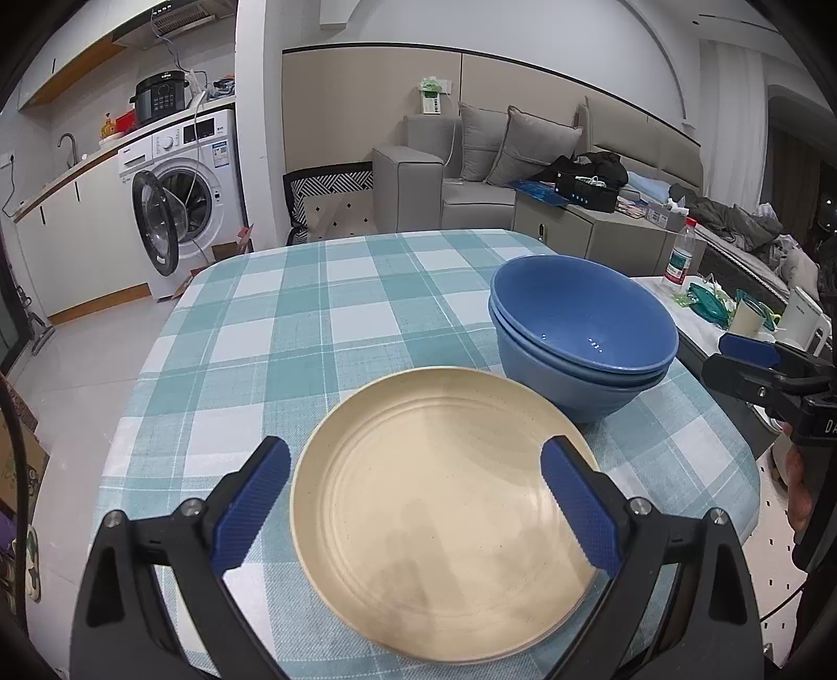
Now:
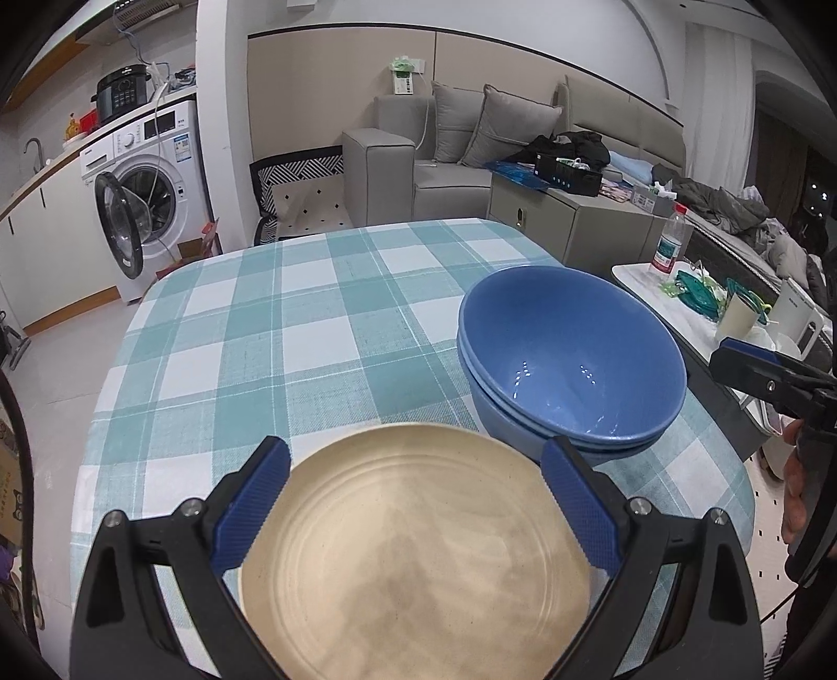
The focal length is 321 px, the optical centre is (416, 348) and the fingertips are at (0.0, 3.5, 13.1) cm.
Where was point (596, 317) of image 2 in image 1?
[606, 299]
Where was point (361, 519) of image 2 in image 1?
[405, 450]
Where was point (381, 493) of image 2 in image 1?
[424, 427]
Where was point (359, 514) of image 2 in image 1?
[403, 445]
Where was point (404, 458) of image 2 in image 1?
[443, 399]
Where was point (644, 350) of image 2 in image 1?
[645, 325]
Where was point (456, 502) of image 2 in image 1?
[487, 439]
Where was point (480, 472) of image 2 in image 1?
[507, 414]
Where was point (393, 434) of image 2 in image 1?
[433, 376]
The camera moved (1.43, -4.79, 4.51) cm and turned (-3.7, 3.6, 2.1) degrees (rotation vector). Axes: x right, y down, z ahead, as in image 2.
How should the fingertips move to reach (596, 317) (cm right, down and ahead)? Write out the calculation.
Same point in image 1: (606, 299)
Lens distortion: too large to triangulate
Depth ≈ 24.5 cm
Right of the camera ≈ 15.5 cm
Down from the camera ≈ -2.6 cm
From the fingertips = (right, down, depth) - fingertips = (15.5, -2.6, 24.5) - (0.0, 3.5, 13.1) = (15.5, -6.1, 11.4) cm
Between the fingers? no
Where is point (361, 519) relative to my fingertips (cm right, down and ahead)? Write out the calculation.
Same point in image 1: (405, 450)
Lens distortion: too large to triangulate
Depth ≈ 17.8 cm
Right of the camera ≈ -3.5 cm
Down from the camera ≈ 10.7 cm
From the fingertips = (right, down, depth) - fingertips = (-3.5, 10.7, 17.8) - (0.0, 3.5, 13.1) = (-3.5, 7.2, 4.7) cm
Between the fingers? no
